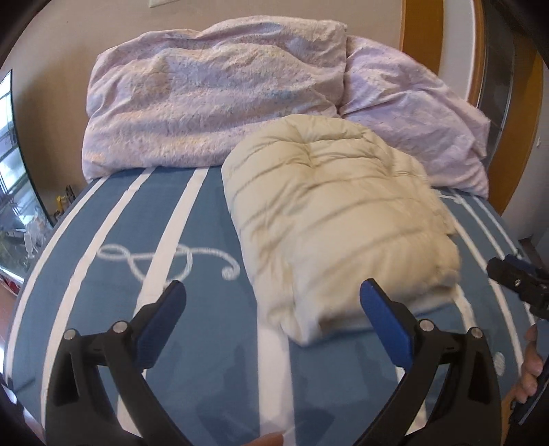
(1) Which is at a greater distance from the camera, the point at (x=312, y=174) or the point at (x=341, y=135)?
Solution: Between the point at (x=341, y=135) and the point at (x=312, y=174), the one that lies farther from the camera is the point at (x=341, y=135).
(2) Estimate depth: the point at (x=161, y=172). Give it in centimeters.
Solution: Measured from the camera, the point at (x=161, y=172) is 38.4 cm away.
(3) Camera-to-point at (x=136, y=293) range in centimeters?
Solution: From where the picture was taken, the point at (x=136, y=293) is about 19.2 cm away.
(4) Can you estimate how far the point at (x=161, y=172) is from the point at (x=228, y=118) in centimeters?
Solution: As the crow flies, the point at (x=228, y=118) to the point at (x=161, y=172) is 17.6 cm.
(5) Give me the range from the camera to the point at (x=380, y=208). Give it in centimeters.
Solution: The estimated depth of the point at (x=380, y=208) from the camera is 16.9 cm.
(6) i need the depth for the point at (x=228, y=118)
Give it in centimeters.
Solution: The depth of the point at (x=228, y=118) is 36.9 cm.
